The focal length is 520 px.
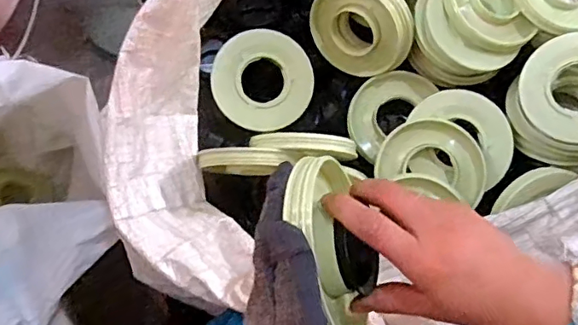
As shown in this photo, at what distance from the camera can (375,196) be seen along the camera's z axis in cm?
36.8

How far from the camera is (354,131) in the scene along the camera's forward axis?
2.225 ft

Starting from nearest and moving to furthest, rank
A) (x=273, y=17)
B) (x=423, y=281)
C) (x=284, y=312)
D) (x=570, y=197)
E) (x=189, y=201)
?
1. (x=284, y=312)
2. (x=423, y=281)
3. (x=570, y=197)
4. (x=189, y=201)
5. (x=273, y=17)

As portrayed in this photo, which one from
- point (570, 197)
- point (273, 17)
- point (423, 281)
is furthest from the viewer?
point (273, 17)

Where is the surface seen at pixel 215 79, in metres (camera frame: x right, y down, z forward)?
(-0.092, -0.106, 0.665)

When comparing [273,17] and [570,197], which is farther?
[273,17]

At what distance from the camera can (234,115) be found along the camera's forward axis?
0.671m

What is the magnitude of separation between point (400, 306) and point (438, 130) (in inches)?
12.26

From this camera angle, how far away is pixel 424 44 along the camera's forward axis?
0.631 metres

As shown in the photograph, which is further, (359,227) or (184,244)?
(184,244)

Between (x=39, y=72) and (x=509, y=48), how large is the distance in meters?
0.556

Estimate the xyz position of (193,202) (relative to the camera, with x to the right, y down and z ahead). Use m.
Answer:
(-0.110, 0.045, 0.641)

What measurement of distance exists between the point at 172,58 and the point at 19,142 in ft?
2.057

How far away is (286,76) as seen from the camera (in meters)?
0.686

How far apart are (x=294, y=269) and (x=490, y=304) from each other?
4.96 inches

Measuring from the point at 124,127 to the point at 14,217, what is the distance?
0.970 ft

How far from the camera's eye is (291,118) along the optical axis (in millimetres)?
693

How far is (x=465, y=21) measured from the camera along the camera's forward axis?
608 mm

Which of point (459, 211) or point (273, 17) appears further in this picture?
point (273, 17)

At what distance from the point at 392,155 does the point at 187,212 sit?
0.251 m

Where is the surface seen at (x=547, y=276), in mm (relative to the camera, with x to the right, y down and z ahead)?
(166, 73, 332)

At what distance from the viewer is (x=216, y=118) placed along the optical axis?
28.23 inches

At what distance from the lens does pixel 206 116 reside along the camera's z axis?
0.717 meters
